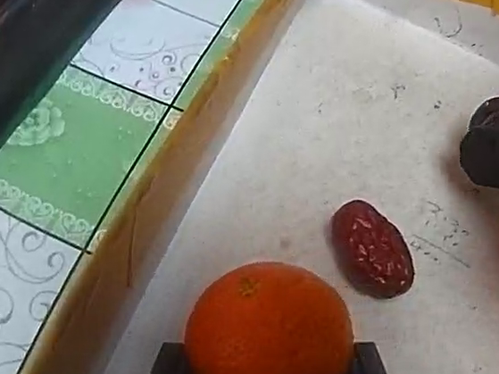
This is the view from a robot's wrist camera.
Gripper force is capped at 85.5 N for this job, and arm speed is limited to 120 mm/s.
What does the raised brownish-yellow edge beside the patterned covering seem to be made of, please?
Wood, it seems
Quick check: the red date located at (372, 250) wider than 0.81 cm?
Yes.
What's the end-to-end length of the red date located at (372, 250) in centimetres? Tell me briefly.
Around 3.0 cm, longest side.
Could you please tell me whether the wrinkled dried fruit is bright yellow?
No, it's dark red.
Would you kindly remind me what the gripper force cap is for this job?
The gripper force is capped at 85.5 N.
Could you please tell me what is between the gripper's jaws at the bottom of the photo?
An orange citrus fruit
